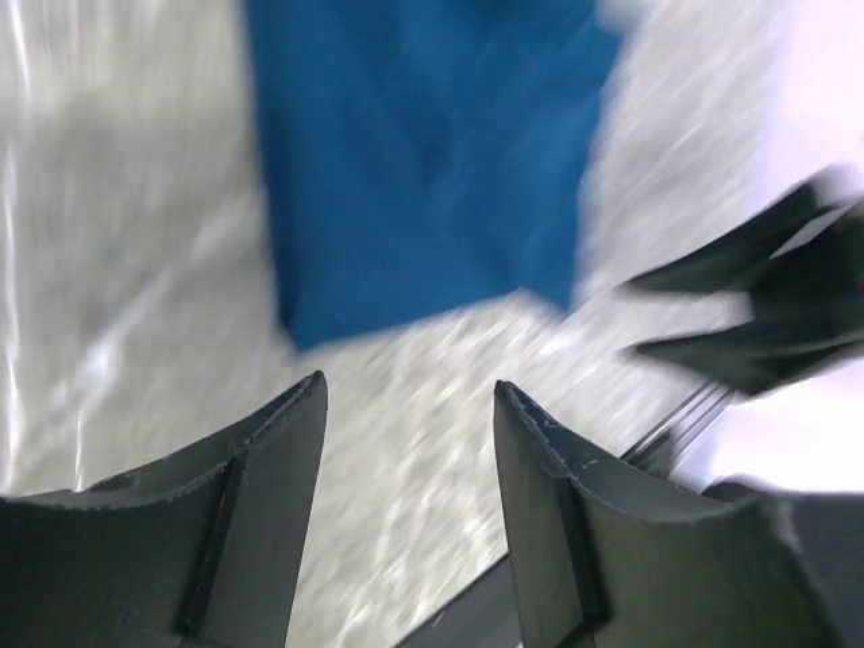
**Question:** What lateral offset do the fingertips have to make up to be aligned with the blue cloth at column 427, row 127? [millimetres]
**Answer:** right 2 mm

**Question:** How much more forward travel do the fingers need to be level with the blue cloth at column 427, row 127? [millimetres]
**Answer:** 163 mm

